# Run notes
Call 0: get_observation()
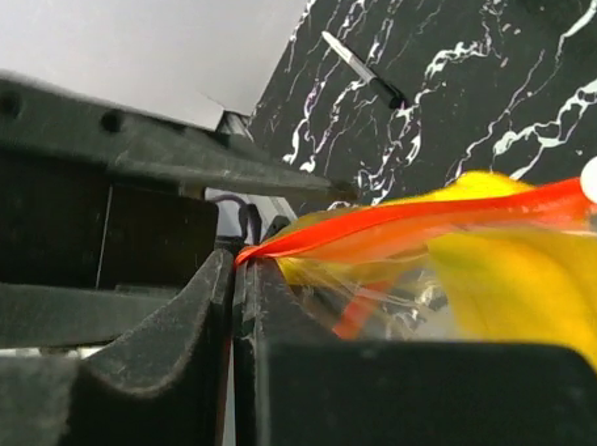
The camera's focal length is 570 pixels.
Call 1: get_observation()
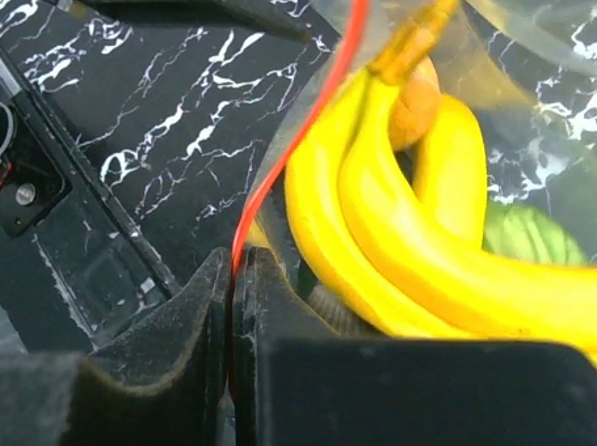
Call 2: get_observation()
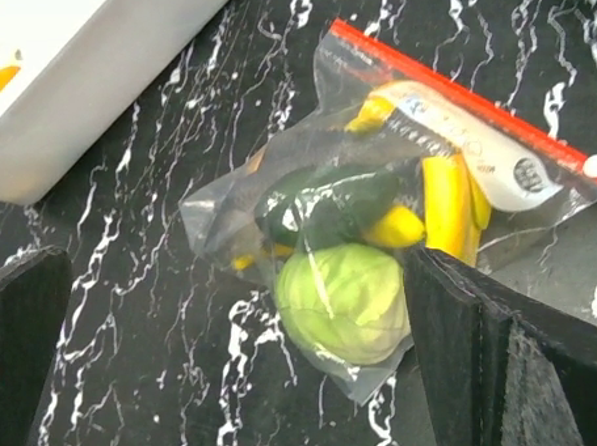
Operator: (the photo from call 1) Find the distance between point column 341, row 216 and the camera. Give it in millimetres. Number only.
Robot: 197
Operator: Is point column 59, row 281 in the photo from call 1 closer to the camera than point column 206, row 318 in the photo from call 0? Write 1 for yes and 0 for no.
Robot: 0
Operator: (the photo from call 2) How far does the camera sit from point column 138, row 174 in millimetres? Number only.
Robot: 609
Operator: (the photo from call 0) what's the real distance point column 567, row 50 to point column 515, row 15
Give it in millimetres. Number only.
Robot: 57
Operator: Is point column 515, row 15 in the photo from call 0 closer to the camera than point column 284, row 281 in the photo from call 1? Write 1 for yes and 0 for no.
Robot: 0
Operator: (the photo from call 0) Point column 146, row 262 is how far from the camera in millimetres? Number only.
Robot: 215
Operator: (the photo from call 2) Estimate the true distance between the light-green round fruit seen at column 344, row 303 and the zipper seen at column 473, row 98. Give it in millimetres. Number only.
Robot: 199
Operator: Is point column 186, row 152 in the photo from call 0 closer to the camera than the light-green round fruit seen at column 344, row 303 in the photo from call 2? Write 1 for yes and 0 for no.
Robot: 1
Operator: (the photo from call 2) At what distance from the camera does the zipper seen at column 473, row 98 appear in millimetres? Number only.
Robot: 452
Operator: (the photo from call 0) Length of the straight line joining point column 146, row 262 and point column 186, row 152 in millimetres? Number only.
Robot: 53
